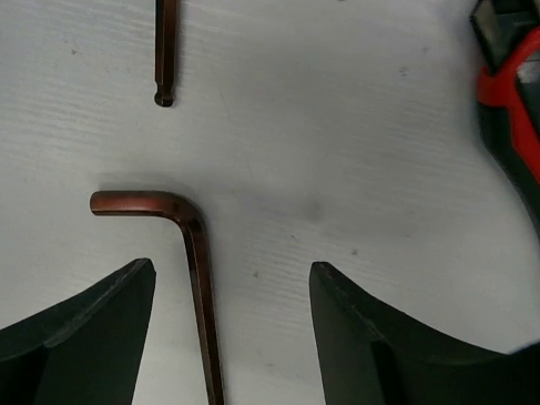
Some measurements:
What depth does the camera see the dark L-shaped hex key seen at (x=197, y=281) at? 6.6 inches
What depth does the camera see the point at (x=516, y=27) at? 4.5 inches
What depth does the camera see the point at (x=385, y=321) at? 3.5 inches
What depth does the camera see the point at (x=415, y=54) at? 5.1 inches
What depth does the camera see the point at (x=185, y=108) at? 5.4 inches
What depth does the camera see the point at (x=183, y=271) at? 6.7 inches
